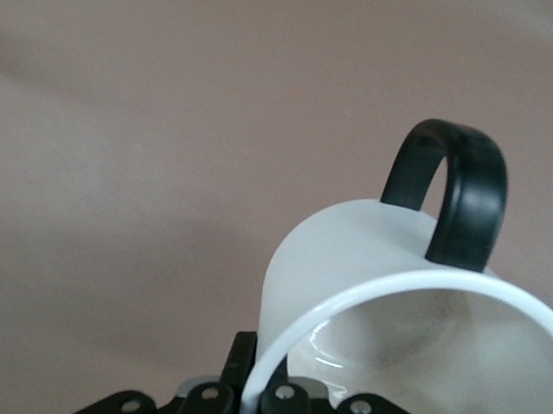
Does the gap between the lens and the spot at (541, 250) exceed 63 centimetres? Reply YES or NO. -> NO
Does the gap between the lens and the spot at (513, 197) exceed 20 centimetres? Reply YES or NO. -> YES
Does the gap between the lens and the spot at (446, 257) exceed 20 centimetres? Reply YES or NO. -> NO
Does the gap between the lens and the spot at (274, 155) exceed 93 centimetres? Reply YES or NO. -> NO
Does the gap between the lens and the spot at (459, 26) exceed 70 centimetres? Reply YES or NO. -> NO
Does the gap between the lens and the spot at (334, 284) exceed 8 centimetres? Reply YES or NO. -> YES
